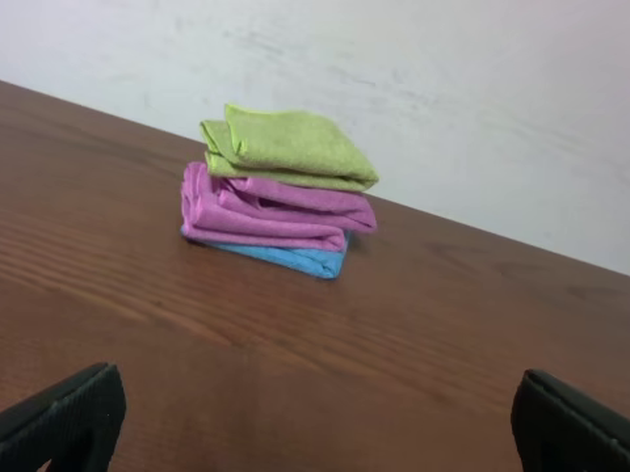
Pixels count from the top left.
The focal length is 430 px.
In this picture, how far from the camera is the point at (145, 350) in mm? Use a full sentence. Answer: The camera is separated from the point at (145, 350) by 285 millimetres.
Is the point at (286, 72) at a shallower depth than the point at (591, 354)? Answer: no
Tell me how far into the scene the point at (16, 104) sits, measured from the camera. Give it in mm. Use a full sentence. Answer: Looking through the camera, the point at (16, 104) is about 540 millimetres away.
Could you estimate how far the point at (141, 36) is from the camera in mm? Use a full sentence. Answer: Looking through the camera, the point at (141, 36) is about 571 millimetres away.
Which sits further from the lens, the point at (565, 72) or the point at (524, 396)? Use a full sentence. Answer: Of the point at (524, 396) and the point at (565, 72), the more distant from the viewpoint is the point at (565, 72).
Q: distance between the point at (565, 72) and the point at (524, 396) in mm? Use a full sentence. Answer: The segment joining the point at (565, 72) and the point at (524, 396) has a length of 599 millimetres.
